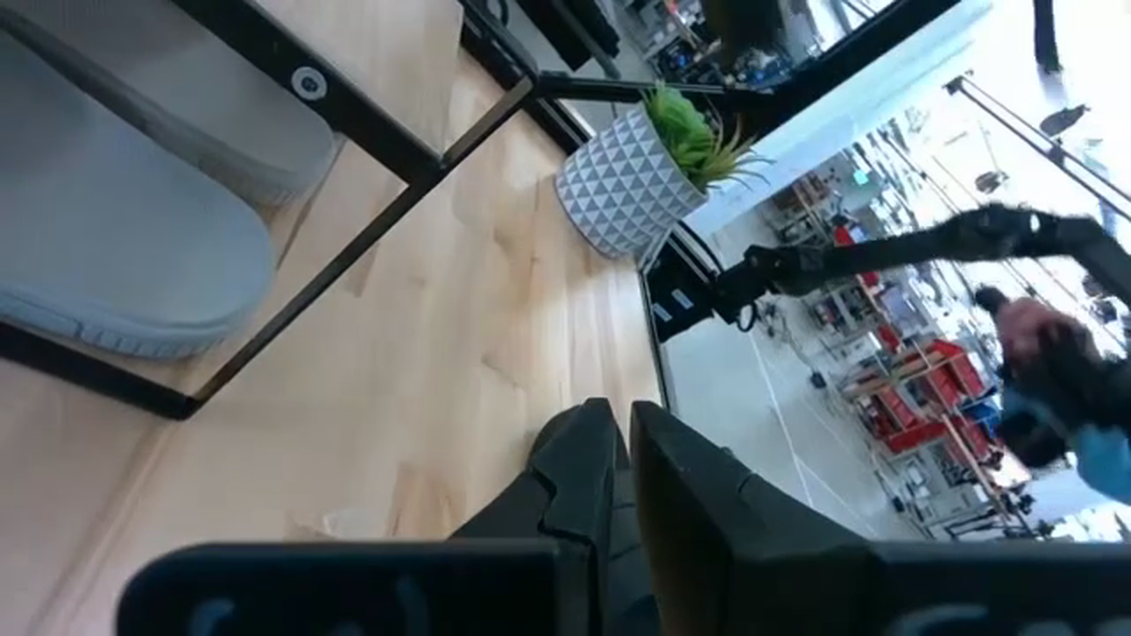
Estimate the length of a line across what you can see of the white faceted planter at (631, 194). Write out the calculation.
Real size ~ 12.3 cm
Opposite edges: (589, 142), (664, 235)
Size in pixels = sqrt((664 - 589)**2 + (235 - 142)**2) = 119 px
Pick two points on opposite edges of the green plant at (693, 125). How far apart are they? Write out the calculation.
Real size ~ 11.5 cm
Opposite edges: (663, 85), (732, 177)
Size in pixels = sqrt((732 - 663)**2 + (177 - 85)**2) = 115 px
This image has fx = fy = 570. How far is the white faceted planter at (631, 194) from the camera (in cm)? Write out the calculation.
Distance = focal length * real size / size in pixels = 570 * 12.3 / 119 = 58.9 cm
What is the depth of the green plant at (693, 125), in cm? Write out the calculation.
Distance = focal length * real size / size in pixels = 570 * 11.5 / 115 = 57.0 cm
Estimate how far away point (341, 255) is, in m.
0.172
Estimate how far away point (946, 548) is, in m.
0.035
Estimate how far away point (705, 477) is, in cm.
7.2
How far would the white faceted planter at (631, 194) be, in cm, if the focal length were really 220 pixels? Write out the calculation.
Distance = focal length * real size / size in pixels = 220 * 12.3 / 119 = 22.7 cm
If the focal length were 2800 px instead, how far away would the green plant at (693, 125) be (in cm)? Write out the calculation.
Distance = focal length * real size / size in pixels = 2800 * 11.5 / 115 = 280.0 cm
